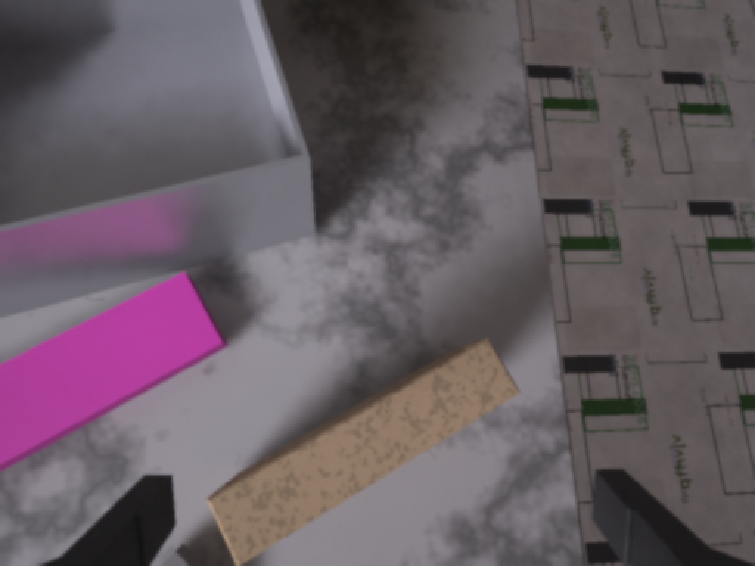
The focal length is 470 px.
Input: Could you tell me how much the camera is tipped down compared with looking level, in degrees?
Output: 75
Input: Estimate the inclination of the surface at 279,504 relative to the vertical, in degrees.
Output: 90
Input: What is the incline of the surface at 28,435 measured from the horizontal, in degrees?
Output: 0
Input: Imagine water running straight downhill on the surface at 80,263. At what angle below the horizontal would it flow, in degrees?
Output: 90
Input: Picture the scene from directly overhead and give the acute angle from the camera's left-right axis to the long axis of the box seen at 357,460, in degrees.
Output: 29
